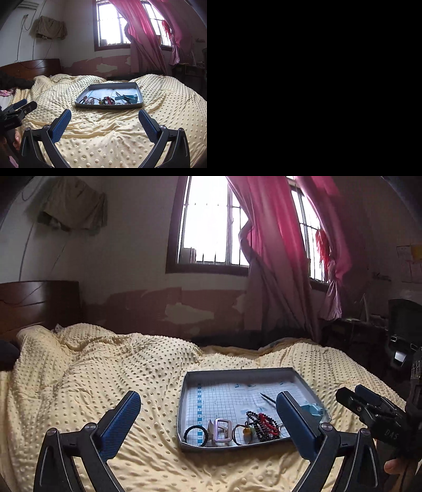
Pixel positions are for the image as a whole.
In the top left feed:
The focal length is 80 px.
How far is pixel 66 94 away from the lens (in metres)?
0.493

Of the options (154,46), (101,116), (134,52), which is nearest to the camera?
(101,116)

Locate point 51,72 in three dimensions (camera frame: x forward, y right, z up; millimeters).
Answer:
(1330, -1052, 298)

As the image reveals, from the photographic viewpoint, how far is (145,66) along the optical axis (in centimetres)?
113.2

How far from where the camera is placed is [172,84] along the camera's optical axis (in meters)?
0.422

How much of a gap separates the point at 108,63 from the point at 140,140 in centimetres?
131.2

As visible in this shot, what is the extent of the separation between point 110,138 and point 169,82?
2.007 ft

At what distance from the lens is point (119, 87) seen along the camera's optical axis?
21.90 inches

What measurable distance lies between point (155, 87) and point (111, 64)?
1008 millimetres

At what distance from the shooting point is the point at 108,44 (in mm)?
1322

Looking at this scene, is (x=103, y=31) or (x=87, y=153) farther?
(x=103, y=31)

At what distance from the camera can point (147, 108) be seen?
29.4 centimetres

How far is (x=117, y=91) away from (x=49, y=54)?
5.228 feet

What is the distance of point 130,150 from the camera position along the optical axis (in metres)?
0.139

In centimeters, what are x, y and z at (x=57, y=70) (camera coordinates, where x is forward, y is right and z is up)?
(148.1, -100.5, 37.3)

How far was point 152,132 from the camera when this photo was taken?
6.2 centimetres

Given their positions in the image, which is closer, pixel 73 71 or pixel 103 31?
pixel 103 31

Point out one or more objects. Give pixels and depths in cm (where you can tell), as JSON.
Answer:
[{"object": "teal watch", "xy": [129, 99], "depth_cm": 35.1}, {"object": "shallow grey tray", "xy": [79, 103]}, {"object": "yellow dotted bedspread", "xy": [103, 129], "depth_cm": 22.7}]
